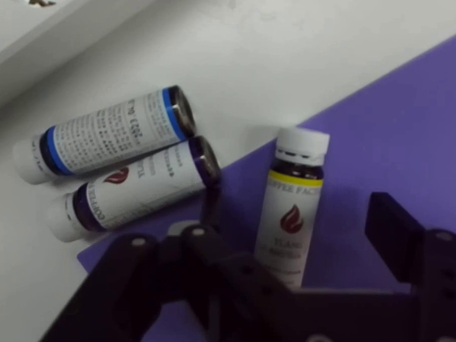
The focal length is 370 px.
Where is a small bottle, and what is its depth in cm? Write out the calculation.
Location: (296, 173)
Edges: (263, 201), (316, 212)
Size in pixels = sqrt((316 - 263)^2 + (212 - 201)^2) = 54 px
True size: about 2.3 cm
Distance = focal length * true size / size in pixels = 370 * 2.3 / 54 = 15.8 cm
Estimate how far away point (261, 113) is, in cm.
17.1
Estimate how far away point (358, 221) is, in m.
0.18
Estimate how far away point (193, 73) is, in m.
0.17
